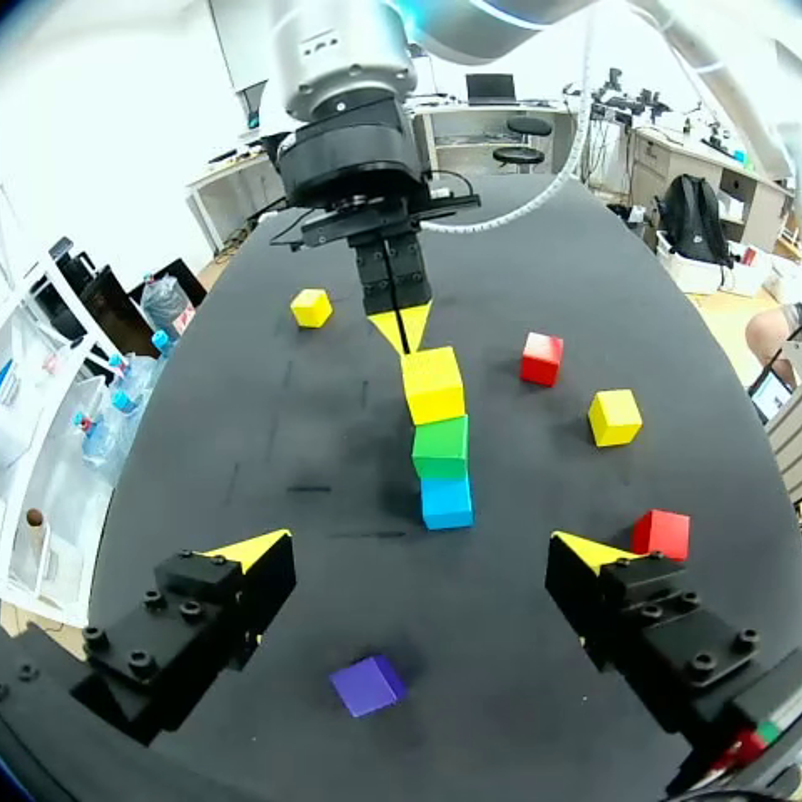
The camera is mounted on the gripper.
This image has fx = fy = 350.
From the lens, the purple cube @ (366,685) is about 5.8 in away.
From the lens, the red cube @ (542,358) is about 10.2 in away.
From the lens, the green cube @ (441,443) is about 7.7 in away.
From the lens, the yellow cube @ (615,421) is about 8.6 in away.
The true width of the green cube @ (441,443) is 1.2 in.
